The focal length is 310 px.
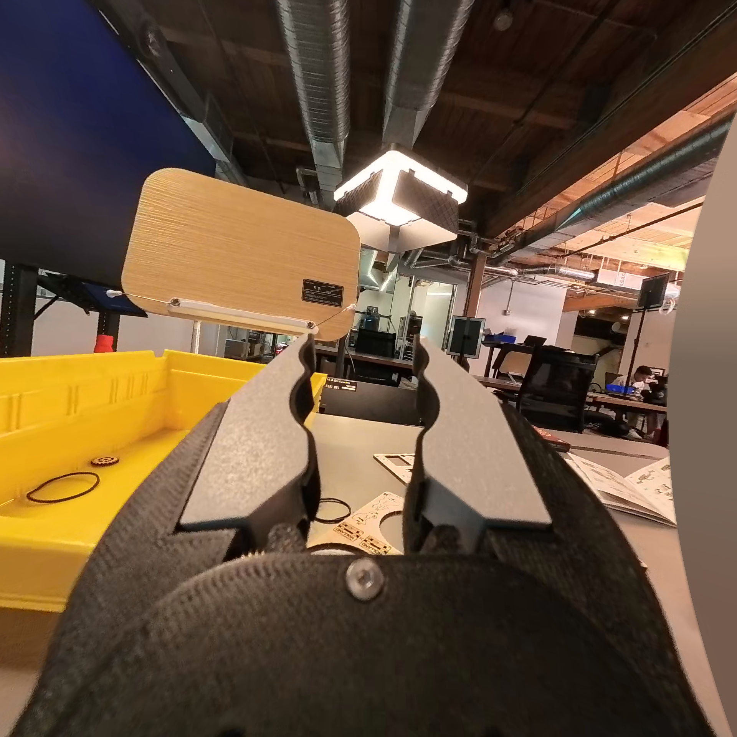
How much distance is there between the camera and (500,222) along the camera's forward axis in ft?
15.082

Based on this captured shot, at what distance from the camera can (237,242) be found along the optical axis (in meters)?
0.493

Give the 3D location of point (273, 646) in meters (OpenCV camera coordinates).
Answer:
(-0.013, 0.039, 0.043)

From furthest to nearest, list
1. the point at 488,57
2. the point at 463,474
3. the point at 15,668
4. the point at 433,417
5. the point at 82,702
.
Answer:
the point at 488,57 → the point at 15,668 → the point at 433,417 → the point at 463,474 → the point at 82,702

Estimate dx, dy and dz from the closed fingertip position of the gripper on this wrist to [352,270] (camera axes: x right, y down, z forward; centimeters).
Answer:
(-2.8, -16.0, 40.3)

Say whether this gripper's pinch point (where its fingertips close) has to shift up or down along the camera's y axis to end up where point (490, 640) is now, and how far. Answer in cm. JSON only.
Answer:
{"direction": "down", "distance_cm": 5.4}

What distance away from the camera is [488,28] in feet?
8.088

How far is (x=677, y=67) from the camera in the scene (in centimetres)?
212.9

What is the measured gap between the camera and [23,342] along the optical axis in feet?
3.683

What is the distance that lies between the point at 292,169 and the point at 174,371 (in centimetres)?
510.3

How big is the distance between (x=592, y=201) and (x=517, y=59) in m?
1.548

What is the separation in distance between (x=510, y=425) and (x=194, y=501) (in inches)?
3.12

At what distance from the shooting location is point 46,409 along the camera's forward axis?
242mm

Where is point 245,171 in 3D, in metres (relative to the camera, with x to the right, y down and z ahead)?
(-1.885, -3.030, 4.754)

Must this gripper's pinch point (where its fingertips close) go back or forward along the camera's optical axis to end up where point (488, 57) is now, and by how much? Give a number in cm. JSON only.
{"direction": "forward", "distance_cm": 254.3}

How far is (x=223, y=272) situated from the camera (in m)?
0.478

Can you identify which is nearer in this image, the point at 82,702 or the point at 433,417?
the point at 82,702

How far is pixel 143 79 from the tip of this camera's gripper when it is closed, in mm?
2014

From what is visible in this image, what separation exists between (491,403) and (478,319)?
2.415m

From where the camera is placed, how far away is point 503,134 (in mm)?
3566

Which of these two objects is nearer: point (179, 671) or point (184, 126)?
point (179, 671)

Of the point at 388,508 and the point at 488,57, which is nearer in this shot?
the point at 388,508

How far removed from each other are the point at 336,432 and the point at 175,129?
78.30 inches

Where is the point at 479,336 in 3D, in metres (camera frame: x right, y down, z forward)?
(0.839, -0.242, 2.336)

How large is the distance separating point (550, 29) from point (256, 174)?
3.960 metres

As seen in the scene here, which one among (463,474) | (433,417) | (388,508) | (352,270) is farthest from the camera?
(352,270)

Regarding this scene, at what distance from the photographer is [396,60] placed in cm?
223.9
